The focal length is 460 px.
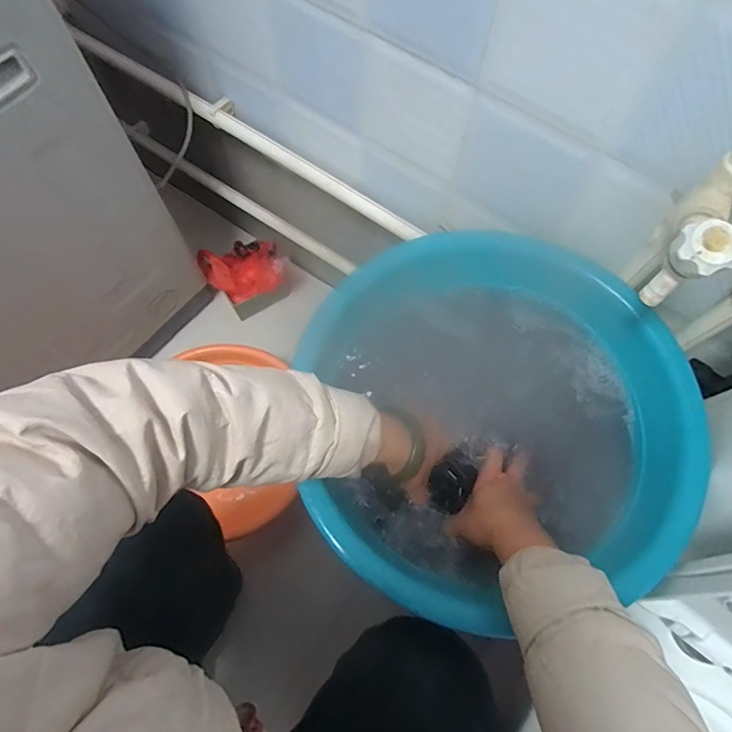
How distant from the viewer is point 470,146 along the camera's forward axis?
56.8 cm

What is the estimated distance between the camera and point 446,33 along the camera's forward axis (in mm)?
493

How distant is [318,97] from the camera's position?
682 millimetres

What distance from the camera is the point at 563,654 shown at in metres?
0.298

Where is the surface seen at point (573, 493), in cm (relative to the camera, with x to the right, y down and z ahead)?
(22.1, 13.6, 48.6)

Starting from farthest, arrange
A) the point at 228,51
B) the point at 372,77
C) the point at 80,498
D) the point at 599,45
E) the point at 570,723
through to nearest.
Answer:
the point at 228,51 > the point at 372,77 > the point at 599,45 > the point at 570,723 > the point at 80,498

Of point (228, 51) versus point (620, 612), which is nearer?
point (620, 612)

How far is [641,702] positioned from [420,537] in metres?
0.234

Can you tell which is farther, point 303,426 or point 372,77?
point 372,77

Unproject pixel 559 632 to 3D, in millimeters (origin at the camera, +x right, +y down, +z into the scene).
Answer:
(132, 180, 309)

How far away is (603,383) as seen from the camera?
529 millimetres

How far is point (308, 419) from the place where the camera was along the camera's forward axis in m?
0.352

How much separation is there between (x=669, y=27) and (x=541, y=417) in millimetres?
362

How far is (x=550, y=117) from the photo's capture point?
1.562 feet

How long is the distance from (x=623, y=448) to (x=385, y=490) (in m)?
0.262

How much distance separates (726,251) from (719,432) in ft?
0.716

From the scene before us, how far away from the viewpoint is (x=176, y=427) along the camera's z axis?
28.1 cm

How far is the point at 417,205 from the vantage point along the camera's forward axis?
27.75 inches

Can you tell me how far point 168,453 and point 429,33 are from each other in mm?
502

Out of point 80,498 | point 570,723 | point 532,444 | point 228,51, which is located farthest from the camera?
point 228,51

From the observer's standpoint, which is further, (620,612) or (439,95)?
(439,95)

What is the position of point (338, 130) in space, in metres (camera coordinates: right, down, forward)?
(-0.040, -0.355, 0.710)

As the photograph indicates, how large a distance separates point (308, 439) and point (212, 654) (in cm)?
69.2
